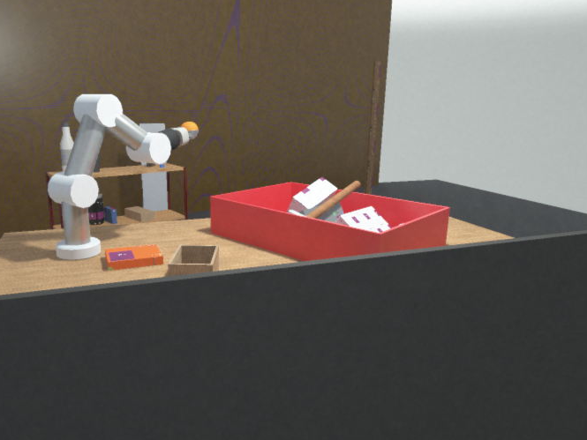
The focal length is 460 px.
Q: How far back from the lens is the box located at (133, 257)? Use a full sentence.
A: From the look of it, the box located at (133, 257) is 1.14 m from the camera.
Q: Find the distance between point (269, 200) and the camera. Use a full sentence.
A: Point (269, 200) appears at a camera distance of 1.65 m.
Q: Between point (106, 107) and point (410, 202), how much farther out is the latter? Use a full sentence.
A: In this image, point (410, 202) is behind point (106, 107) by roughly 0.26 m.
Q: What's the distance to point (425, 205) from the camera position? Use a full sentence.
A: Point (425, 205) appears at a camera distance of 1.41 m.
Q: Now determine: point (380, 240) or point (224, 253), which is farther from the camera? Use a full sentence.
A: Between point (380, 240) and point (224, 253), the more distant from the lens is point (224, 253).
Q: How far would I have to move to get from point (106, 107) to point (410, 202) in a straight line? Use a full sentence.
A: Measured in 3D, the distance from point (106, 107) to point (410, 202) is 0.92 m.
